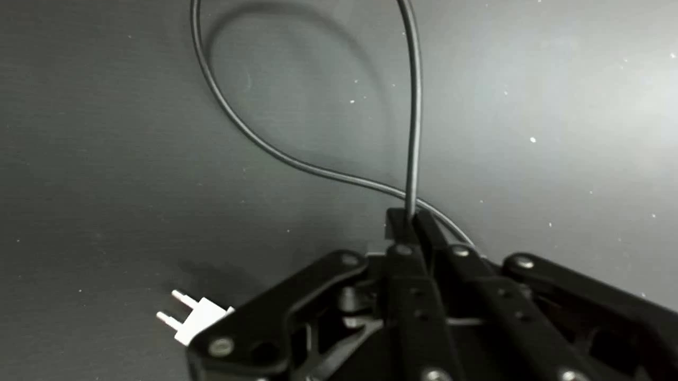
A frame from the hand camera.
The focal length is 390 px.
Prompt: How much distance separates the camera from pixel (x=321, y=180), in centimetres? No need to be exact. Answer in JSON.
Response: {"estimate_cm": 26}

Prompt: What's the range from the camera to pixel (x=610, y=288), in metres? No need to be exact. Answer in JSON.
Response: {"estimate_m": 0.11}

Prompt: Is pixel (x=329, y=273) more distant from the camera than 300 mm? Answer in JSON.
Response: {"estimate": false}

